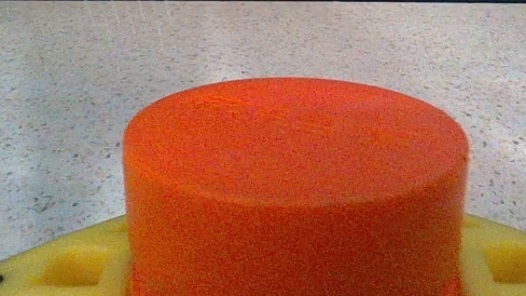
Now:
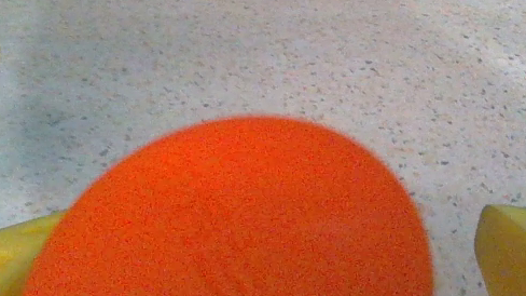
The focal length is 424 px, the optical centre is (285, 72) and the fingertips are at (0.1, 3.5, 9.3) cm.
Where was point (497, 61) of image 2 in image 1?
[502, 145]
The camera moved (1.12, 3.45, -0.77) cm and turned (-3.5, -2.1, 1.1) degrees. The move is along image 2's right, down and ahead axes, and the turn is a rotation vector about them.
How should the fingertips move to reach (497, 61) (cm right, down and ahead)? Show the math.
Match in image 1: (502, 145)
Lens distortion: small
Corrected for the turn = (502, 145) rotated by (3.5, 2.1, -1.1) degrees = (521, 115)
Disparity in y = 115 - 61 = 54 px
Pixels from centre = 115 - 72 = 43 px
Depth = (focal length * move down - pixels from centre * move ahead) / disparity = (424 * 3.45 - 43 * (-0.77)) / 54 = (1462.8 - (-33.11)) / 54 = 1495.91 / 54 = 27.7 cm
Right of the camera ≈ 14.1 cm
Down from the camera ≈ -0.7 cm
Offset = (right, down, depth) - fingertips = (14.1, -0.7, 27.7) - (0.1, 3.5, 9.3) = (14.0, -4.2, 18.4) cm
Would the fingertips close on that exact spot? no
